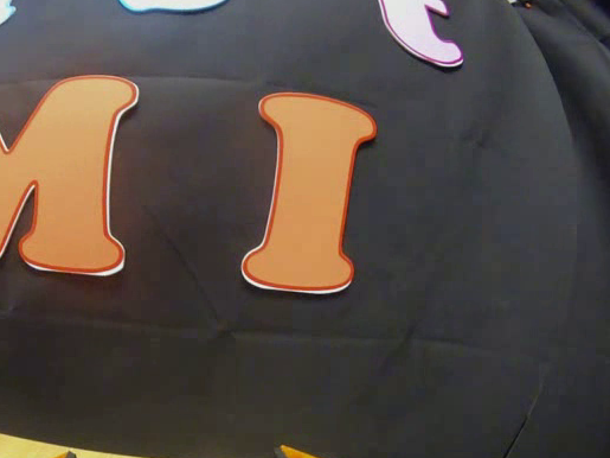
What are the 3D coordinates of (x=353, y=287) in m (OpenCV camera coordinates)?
(0.071, 0.090, 0.538)

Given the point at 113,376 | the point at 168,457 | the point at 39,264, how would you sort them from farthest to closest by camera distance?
the point at 168,457
the point at 113,376
the point at 39,264

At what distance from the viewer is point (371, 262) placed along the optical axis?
1.769 ft

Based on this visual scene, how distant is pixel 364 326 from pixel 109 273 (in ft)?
1.223

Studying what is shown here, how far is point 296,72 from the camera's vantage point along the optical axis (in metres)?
0.477

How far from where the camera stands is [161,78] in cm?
42.8

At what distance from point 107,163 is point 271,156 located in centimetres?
20.3

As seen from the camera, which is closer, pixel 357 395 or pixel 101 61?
pixel 101 61

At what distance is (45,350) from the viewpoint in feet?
1.401

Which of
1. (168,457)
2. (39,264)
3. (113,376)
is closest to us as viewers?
(39,264)

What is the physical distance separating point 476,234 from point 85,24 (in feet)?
2.169

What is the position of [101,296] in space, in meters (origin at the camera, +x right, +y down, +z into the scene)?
(-0.263, 0.095, 0.438)

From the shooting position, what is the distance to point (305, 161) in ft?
1.609

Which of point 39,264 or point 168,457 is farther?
point 168,457

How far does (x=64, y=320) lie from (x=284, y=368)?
0.331 m

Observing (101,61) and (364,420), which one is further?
(364,420)

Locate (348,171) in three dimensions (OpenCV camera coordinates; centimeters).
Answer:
(6.2, -8.7, 50.9)

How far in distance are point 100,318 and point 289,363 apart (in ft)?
0.934

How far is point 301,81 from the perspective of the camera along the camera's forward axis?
480mm

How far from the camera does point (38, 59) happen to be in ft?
1.241

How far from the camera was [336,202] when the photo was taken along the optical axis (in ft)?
1.674

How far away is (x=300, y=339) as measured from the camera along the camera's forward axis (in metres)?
0.528

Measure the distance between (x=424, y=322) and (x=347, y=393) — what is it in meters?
0.178
